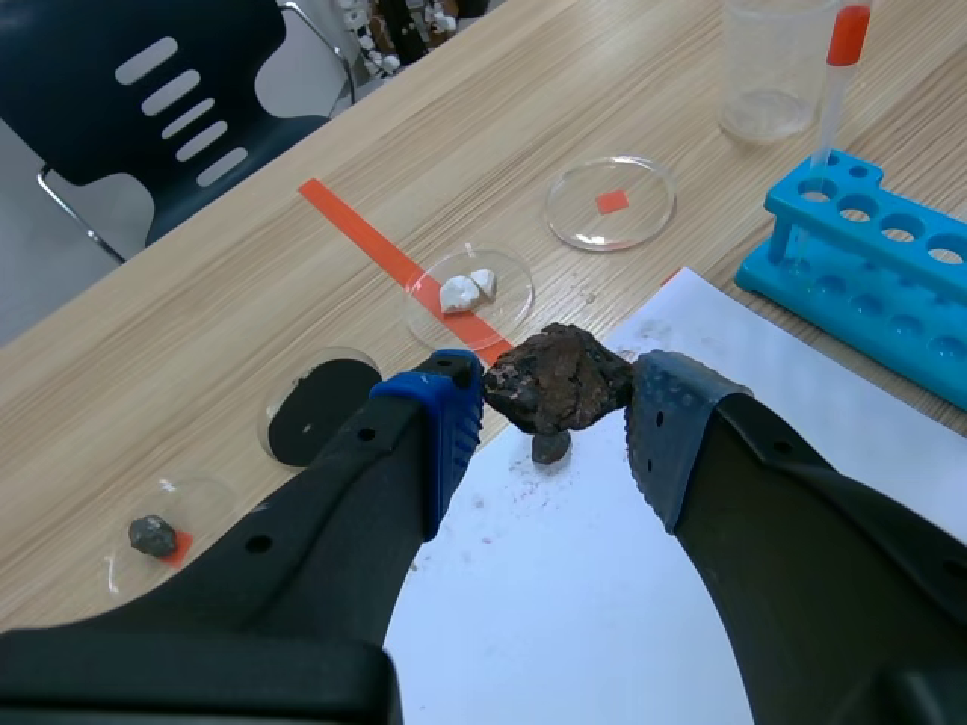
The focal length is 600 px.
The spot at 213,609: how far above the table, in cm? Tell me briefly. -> It's 25.6 centimetres up.
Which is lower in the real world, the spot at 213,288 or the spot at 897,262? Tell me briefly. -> The spot at 213,288 is lower.
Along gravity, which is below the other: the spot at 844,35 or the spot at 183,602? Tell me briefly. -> The spot at 844,35 is lower.
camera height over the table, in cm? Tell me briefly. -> The camera is at 31.7 centimetres.
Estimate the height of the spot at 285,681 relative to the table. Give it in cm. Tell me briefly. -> Its height is 26.6 centimetres.
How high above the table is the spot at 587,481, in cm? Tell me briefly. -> Its height is 0.0 centimetres.
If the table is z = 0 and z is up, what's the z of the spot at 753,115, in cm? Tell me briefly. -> Its height is 1.9 centimetres.
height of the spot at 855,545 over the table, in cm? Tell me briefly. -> It's 23.2 centimetres up.
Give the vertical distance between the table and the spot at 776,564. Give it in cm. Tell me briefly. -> It's 21.4 centimetres up.
